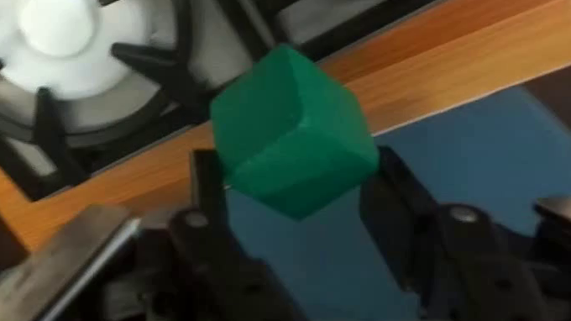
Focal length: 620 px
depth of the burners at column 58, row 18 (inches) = 9
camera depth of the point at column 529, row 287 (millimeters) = 104
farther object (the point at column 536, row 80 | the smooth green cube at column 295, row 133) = point at column 536, row 80
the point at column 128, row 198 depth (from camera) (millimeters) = 318
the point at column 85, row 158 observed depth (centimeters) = 27
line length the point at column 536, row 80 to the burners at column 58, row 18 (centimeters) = 21
